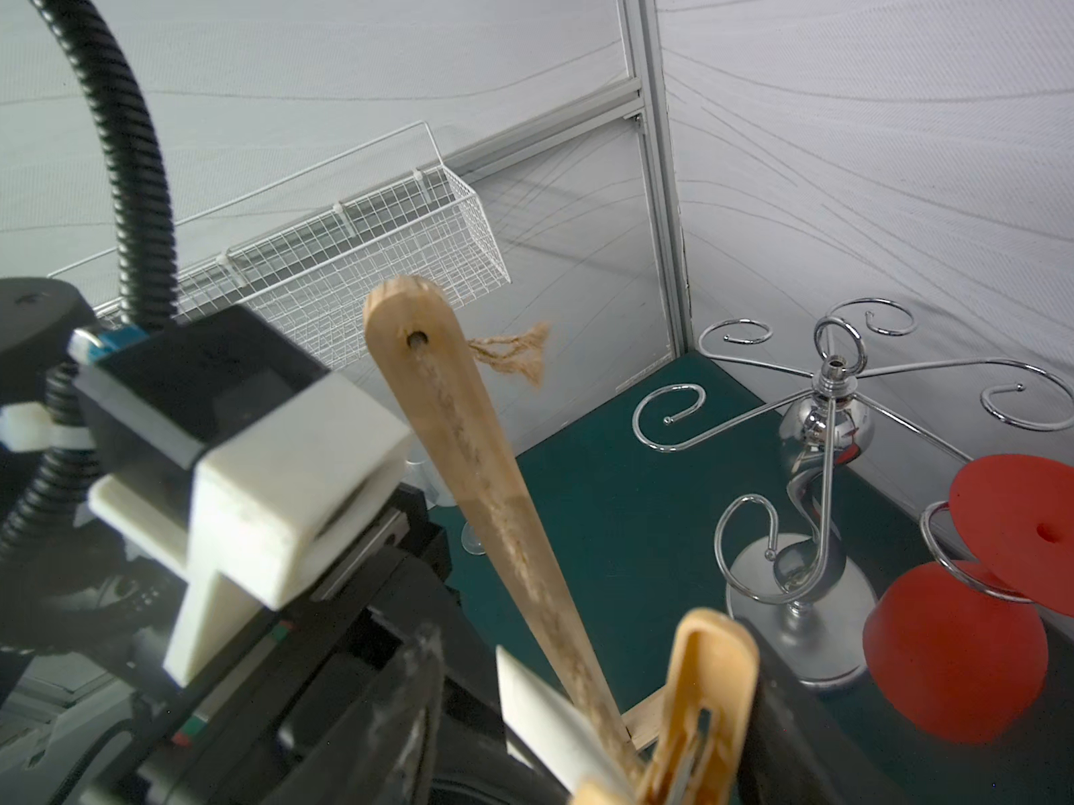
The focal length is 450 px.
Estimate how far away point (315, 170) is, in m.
0.457
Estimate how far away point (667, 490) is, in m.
0.632
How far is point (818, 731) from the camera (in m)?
0.067
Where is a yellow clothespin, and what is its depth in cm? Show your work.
Position in the image: (711, 683)
Edges: (663, 704), (747, 725)
Apparent size = sqrt((747 - 663)**2 + (725 - 704)**2) = 87 px
Real size ~ 1.5 cm
Depth = focal length * real size / apparent size = 450 * 1.5 / 87 = 7.8 cm
